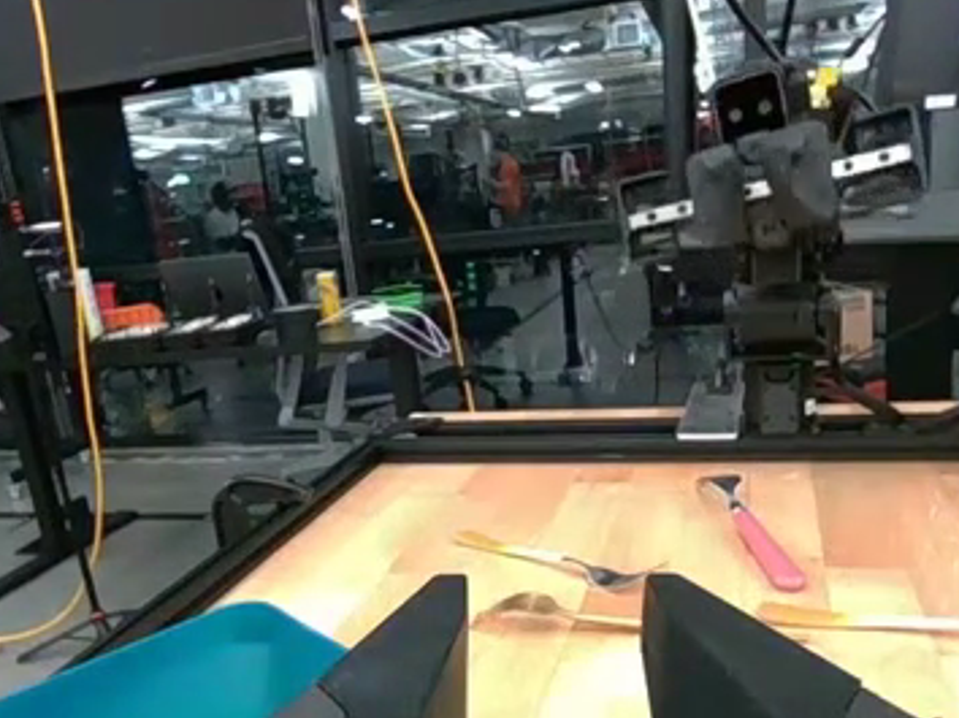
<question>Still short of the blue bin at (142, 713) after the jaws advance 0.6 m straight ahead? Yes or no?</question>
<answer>no</answer>
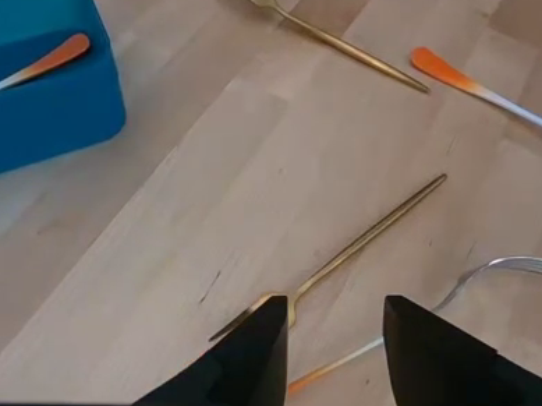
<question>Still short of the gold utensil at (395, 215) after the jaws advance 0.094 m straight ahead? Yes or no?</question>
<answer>yes</answer>
